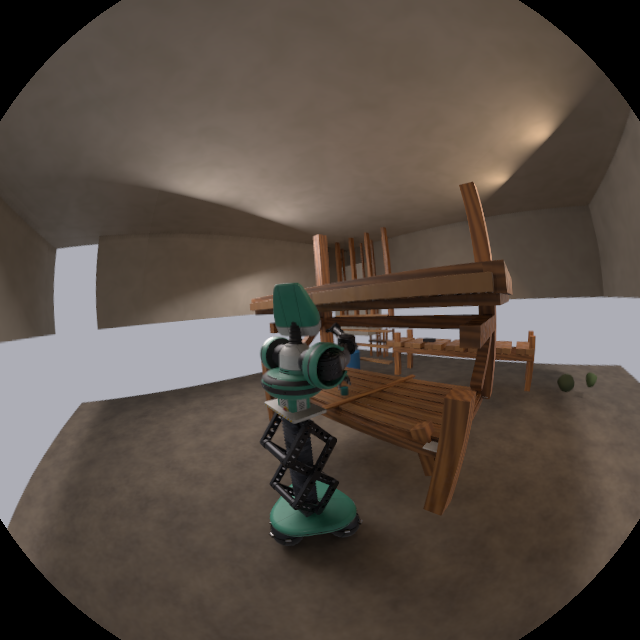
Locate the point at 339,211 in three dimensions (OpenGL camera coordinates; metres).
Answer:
(0.293, 1.629, -3.136)

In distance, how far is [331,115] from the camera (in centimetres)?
119.4

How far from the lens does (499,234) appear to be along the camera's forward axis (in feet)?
9.256

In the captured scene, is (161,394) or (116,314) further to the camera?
(161,394)

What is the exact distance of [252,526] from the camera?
42.71 inches

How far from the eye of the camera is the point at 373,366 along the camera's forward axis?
525.6cm

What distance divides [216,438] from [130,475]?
3.915ft

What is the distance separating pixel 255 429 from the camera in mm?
2603

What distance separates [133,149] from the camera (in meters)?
1.012

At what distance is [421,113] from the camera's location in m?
1.076

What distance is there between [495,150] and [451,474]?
103.32 inches

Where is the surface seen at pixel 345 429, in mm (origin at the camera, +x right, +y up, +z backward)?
(310, -1330, -2528)

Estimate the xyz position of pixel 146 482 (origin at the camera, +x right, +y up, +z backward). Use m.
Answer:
(-1.637, -1.533, -1.295)

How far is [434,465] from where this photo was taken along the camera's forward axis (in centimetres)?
82.9

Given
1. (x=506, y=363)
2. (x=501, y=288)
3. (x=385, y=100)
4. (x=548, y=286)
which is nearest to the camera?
(x=501, y=288)

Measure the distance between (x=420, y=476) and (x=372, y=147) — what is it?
2.933 m

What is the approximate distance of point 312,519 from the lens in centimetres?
97.6

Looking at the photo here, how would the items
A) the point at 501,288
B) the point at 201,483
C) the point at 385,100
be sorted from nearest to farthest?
the point at 501,288 < the point at 385,100 < the point at 201,483

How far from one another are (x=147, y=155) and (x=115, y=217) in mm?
1439

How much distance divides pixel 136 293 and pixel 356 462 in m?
3.730

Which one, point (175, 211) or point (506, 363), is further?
point (506, 363)

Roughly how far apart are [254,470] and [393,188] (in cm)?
348.6

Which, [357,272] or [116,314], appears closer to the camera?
[116,314]
